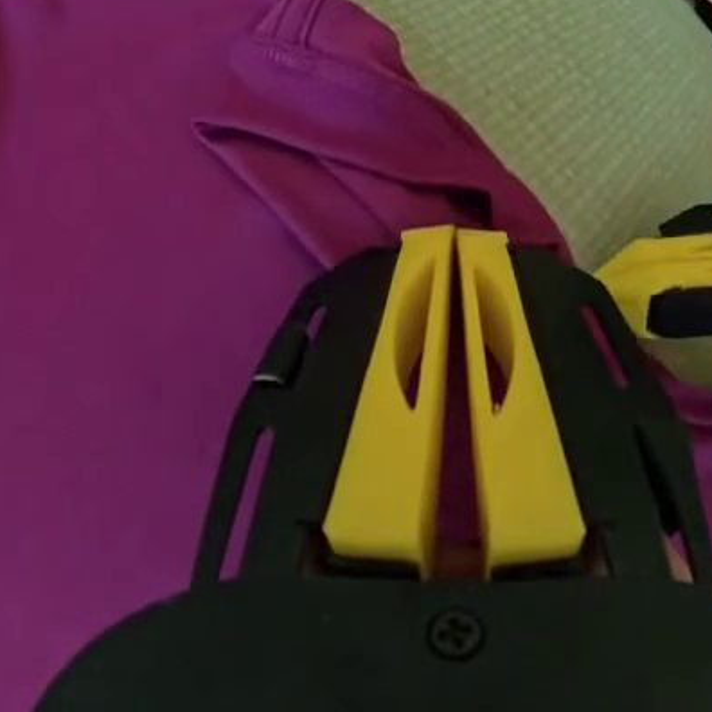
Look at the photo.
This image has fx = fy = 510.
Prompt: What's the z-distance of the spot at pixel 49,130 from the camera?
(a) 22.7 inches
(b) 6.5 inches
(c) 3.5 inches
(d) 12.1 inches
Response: (b)

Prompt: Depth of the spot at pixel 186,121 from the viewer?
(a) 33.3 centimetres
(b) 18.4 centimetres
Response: (b)

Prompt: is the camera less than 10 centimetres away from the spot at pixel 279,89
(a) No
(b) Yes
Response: (a)

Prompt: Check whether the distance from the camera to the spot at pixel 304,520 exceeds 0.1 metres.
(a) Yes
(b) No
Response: (b)

